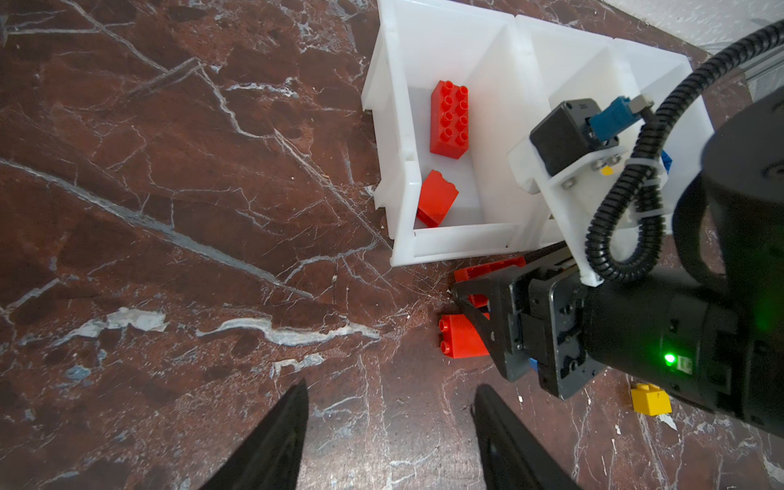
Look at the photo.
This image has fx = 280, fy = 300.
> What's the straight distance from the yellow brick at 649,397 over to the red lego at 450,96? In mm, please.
337 millimeters
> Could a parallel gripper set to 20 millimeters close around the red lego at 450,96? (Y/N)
N
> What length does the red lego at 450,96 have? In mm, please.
68 millimeters
